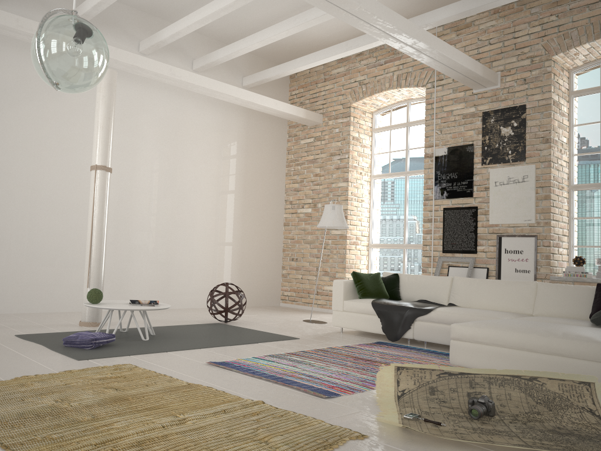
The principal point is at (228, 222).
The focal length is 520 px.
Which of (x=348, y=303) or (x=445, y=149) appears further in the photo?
(x=445, y=149)

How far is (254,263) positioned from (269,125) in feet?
8.91

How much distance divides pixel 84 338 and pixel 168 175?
4447 millimetres

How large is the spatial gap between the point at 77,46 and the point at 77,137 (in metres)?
4.60

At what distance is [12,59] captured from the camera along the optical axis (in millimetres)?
7105

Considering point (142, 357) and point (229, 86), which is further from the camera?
point (229, 86)

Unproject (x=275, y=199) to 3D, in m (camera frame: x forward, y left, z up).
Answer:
(10.28, -0.93, 0.45)

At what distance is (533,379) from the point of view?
3.36 metres

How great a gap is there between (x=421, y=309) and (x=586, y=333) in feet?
6.60

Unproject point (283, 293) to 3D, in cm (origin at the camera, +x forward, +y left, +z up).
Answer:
(1027, -108, -139)

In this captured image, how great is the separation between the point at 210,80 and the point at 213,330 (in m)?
4.00

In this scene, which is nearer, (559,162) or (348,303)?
(348,303)

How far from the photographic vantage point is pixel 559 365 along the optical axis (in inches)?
148

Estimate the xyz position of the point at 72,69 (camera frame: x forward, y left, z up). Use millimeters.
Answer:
(3298, 983, 965)

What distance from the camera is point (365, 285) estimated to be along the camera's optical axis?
662cm

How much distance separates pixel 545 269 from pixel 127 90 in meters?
6.45

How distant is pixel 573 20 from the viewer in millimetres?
6738

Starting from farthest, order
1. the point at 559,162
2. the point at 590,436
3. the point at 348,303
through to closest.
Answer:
the point at 559,162, the point at 348,303, the point at 590,436

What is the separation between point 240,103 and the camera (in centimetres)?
881

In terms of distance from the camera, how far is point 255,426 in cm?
272

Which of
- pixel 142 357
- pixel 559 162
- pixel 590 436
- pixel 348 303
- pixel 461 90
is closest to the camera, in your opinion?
pixel 590 436

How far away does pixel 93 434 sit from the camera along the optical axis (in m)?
2.50

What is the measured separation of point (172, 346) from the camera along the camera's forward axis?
5.02 meters
